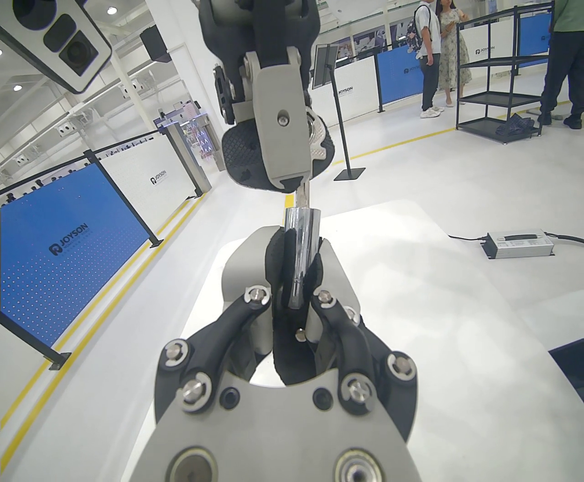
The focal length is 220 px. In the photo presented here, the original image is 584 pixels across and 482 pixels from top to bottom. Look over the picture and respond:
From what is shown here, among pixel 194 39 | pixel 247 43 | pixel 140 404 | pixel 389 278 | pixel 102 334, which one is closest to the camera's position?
pixel 247 43

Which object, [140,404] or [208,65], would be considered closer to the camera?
[140,404]

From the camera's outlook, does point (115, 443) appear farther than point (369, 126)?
No

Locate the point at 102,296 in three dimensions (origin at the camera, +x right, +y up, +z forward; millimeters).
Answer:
(-1735, -502, 2071)

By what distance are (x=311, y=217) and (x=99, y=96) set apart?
6.86m

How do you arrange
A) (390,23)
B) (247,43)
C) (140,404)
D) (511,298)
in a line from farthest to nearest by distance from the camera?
(390,23) → (140,404) → (511,298) → (247,43)

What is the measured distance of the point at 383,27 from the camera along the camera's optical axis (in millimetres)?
4259

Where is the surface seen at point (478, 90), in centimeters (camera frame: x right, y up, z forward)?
(325.8, 253.3, 326.8)

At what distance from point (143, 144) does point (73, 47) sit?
3.42 metres

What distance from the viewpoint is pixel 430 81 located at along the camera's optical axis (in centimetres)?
304.6

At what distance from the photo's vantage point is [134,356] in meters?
1.32

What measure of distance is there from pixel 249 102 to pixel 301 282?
0.09 m

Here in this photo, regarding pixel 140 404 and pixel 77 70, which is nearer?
pixel 77 70

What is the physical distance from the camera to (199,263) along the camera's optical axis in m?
1.99

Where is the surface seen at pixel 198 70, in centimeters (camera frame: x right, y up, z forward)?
(-155.0, 332.2, 400.2)

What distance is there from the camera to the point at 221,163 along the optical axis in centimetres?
488.5

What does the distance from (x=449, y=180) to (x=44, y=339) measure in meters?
3.37

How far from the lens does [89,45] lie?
0.10 m

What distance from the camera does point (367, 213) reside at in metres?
0.61

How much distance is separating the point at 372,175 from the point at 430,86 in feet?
7.33

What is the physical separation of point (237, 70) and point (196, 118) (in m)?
5.19

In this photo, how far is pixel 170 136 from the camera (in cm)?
340.8

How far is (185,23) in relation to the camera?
350.7 centimetres
